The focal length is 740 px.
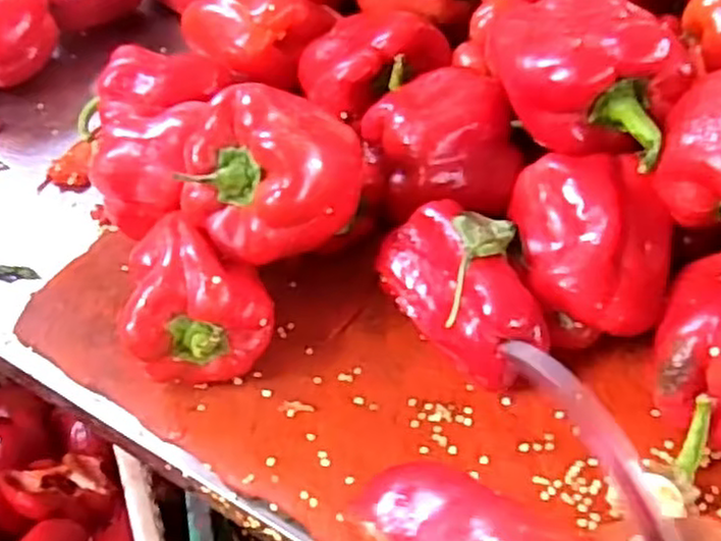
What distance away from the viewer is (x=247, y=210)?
0.389 m

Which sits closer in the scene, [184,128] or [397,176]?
[184,128]

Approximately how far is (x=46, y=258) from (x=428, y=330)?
0.907 ft

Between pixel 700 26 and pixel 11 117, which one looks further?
pixel 11 117

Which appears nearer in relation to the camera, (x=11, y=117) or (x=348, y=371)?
(x=348, y=371)

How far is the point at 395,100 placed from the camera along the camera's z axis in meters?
0.479

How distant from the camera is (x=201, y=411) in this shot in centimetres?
41.1

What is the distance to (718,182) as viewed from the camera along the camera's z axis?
1.252 ft

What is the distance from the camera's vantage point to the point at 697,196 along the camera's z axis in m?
0.389

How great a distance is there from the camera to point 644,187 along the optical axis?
0.405 meters

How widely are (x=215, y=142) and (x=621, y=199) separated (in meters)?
0.223

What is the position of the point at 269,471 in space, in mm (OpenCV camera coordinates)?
(-50, 108, 392)

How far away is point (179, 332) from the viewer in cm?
38.7

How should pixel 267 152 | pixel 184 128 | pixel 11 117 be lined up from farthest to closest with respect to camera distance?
pixel 11 117
pixel 184 128
pixel 267 152

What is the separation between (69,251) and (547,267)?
12.71 inches

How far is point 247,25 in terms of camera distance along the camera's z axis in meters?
0.555

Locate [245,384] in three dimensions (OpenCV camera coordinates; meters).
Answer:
(-0.068, 0.066, 0.422)

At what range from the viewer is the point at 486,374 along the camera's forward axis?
1.290 ft

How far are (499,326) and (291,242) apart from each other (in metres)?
0.119

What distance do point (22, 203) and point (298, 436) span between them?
0.938 ft

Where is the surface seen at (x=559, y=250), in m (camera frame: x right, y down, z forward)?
(0.111, -0.011, 0.426)

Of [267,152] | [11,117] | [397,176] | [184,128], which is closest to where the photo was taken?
[267,152]

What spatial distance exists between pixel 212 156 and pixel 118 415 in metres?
0.158
